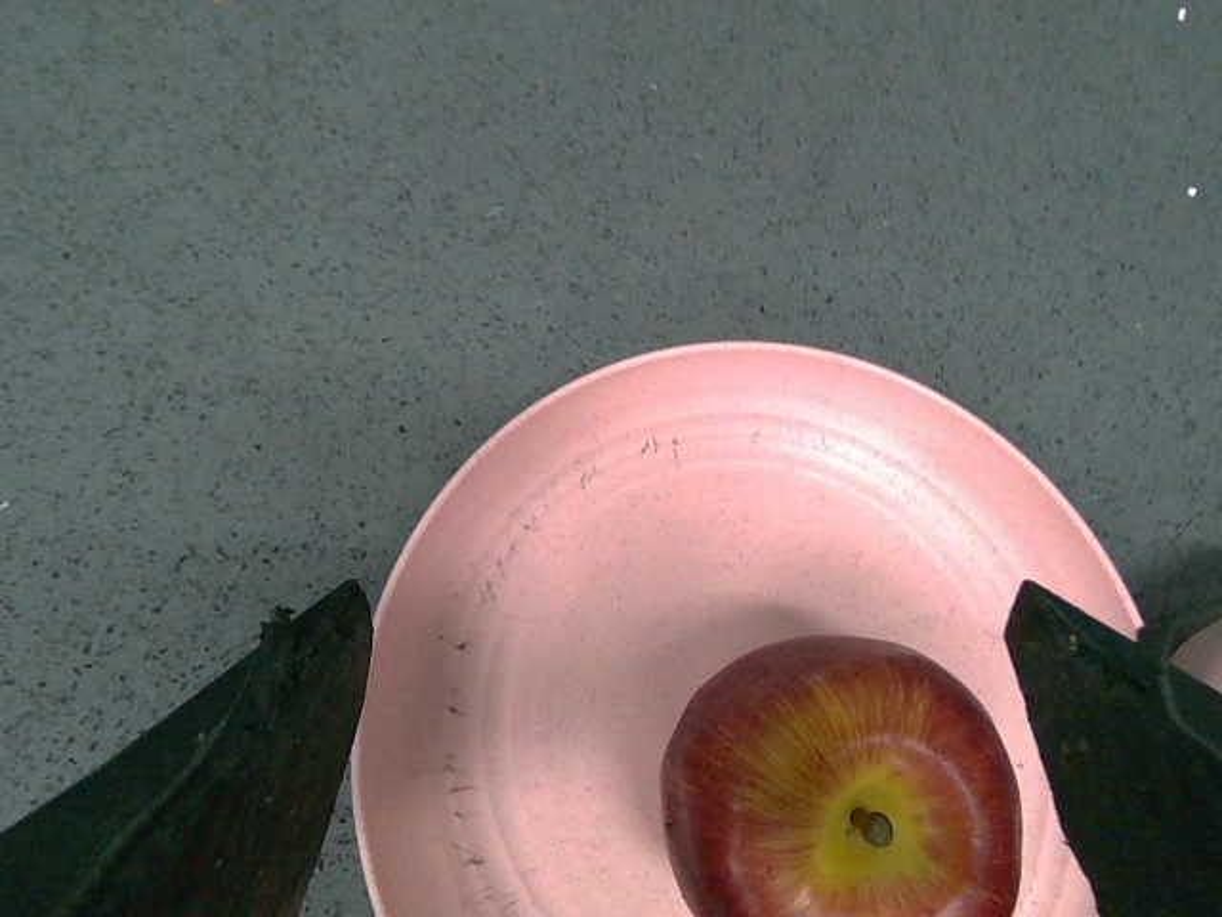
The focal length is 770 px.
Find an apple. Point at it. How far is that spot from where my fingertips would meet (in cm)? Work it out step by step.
Where the fingertips would meet: pixel (687, 608), depth ≈ 10.2 cm
Apple: pixel (837, 774), depth ≈ 15.3 cm
Forward = object depth - fingertip depth = 15.3 - 10.2 = 5.1 cm
Right of the fingertips ≈ 3.6 cm
Down from the fingertips ≈ 4.3 cm
Straight-line distance = √(forward² + right² + down²) = √(5.1² + 3.6² + 4.3²) = 7.6 cm
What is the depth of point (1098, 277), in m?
0.31
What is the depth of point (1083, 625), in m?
0.09
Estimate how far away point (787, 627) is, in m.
0.23
